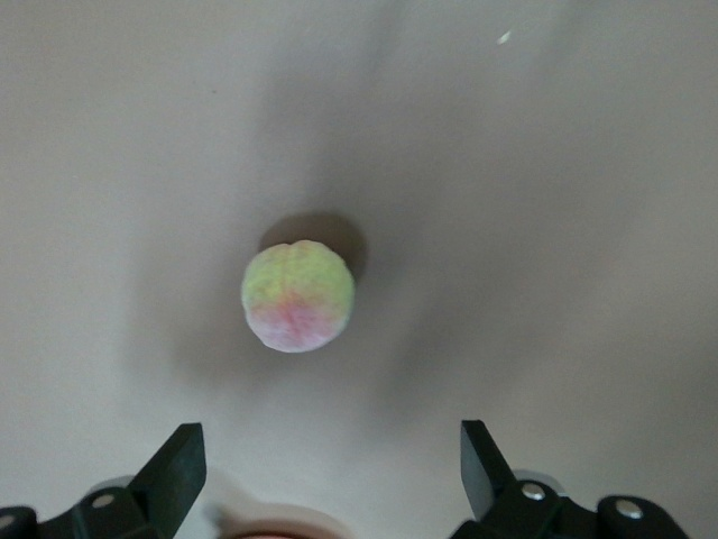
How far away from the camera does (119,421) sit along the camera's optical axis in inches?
16.66

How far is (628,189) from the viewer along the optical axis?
27.9 centimetres

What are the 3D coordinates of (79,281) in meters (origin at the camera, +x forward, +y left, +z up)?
(0.335, 0.220, -0.008)

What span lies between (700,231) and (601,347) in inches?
4.42

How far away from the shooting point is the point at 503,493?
0.108 meters

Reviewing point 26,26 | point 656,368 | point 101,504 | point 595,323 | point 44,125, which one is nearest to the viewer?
point 101,504

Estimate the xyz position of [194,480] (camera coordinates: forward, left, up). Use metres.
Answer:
(0.141, 0.054, -0.068)

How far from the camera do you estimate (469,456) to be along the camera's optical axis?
13.6 centimetres

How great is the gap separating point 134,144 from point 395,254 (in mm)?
187

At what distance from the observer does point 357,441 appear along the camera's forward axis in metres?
0.427

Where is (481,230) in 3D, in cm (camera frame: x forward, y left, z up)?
(29.9, -8.3, 2.8)

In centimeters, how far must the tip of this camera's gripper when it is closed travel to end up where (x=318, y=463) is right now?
31.7

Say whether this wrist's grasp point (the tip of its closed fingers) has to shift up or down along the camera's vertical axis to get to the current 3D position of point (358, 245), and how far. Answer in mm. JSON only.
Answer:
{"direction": "up", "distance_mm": 78}

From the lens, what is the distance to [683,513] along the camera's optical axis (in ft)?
1.561

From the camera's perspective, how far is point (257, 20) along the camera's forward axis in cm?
23.6

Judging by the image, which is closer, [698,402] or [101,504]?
[101,504]

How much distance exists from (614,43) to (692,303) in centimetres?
20.8

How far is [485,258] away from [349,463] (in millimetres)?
266

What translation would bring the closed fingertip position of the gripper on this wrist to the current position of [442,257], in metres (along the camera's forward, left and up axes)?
(0.148, -0.069, 0.070)

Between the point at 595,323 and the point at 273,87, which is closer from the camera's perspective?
the point at 273,87

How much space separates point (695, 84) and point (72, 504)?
70.2 centimetres

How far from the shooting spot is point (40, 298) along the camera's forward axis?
34.5 cm

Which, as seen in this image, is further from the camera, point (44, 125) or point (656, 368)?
point (656, 368)

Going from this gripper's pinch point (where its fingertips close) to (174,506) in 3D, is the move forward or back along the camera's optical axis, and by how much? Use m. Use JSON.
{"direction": "back", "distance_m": 0.039}

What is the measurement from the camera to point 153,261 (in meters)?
0.323

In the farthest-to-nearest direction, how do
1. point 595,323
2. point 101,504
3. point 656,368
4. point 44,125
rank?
point 656,368
point 595,323
point 44,125
point 101,504

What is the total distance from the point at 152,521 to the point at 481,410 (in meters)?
0.334
